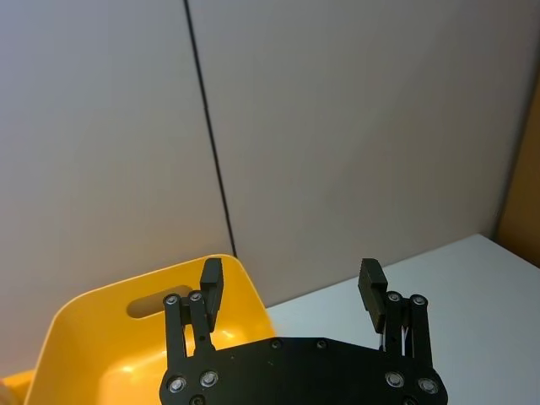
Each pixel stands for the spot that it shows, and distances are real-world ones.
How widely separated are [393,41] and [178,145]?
26.3 centimetres

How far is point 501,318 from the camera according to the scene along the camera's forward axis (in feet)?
1.401

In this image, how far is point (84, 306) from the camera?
1.197 ft

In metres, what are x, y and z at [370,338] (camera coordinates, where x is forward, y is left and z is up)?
(0.421, -0.127, -0.174)

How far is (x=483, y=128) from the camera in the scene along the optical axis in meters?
0.469

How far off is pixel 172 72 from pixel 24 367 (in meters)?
0.382

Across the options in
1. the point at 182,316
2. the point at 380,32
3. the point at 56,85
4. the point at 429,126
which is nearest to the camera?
the point at 182,316

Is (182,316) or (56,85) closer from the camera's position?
(182,316)

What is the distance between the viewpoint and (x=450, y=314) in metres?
0.439

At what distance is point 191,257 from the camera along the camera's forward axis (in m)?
0.403

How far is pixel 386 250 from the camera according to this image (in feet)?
1.685

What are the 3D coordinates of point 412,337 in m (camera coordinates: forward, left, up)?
(0.132, -0.056, -0.054)

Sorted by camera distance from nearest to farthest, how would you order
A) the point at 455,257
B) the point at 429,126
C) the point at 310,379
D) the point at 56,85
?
the point at 310,379, the point at 56,85, the point at 429,126, the point at 455,257

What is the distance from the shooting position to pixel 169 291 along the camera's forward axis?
1.319ft

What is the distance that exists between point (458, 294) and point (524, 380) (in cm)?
12.6

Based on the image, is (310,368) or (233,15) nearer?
(310,368)

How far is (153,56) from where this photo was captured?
0.978 feet

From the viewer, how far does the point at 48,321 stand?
1.228ft

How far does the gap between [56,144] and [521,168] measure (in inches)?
24.33

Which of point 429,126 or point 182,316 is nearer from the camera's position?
point 182,316

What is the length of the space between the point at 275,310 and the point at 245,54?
0.340m

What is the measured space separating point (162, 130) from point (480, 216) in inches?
20.62

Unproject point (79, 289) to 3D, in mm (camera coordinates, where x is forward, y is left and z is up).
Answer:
(371, 216, -98)
